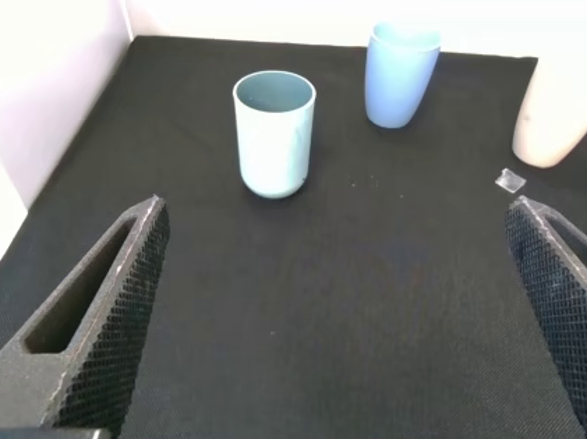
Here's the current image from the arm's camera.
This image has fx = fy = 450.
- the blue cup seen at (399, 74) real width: 7.0cm
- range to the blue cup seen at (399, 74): 46.7cm
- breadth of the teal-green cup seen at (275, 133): 6.5cm
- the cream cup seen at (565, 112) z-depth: 43.3cm
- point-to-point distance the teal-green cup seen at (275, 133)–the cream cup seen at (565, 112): 28.6cm
